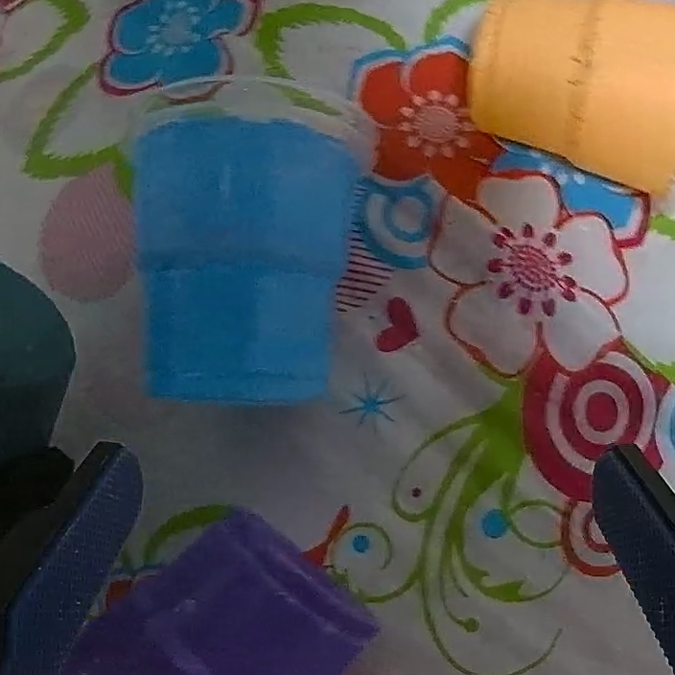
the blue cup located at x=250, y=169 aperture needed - 2.2 in
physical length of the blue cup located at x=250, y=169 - 3.3 in
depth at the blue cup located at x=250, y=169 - 5.6 in
